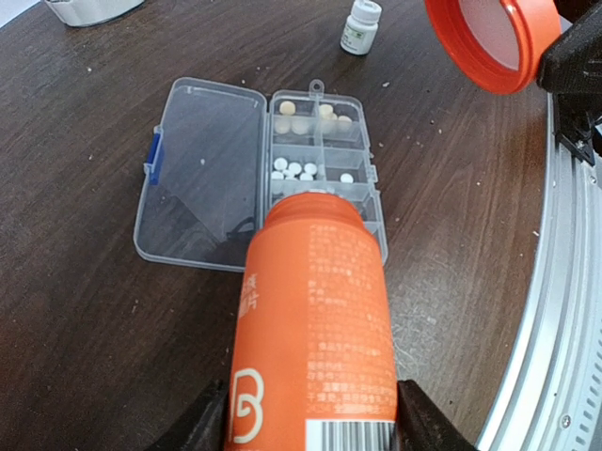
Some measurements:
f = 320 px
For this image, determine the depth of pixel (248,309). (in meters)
Roughly 0.093 m
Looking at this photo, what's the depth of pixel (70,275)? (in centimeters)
Roughly 14.9 cm
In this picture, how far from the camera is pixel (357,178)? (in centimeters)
Roughly 20.1 cm
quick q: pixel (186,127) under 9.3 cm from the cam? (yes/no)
No
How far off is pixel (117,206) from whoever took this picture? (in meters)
Roughly 0.171 m
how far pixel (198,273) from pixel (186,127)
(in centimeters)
Roughly 10.6 cm
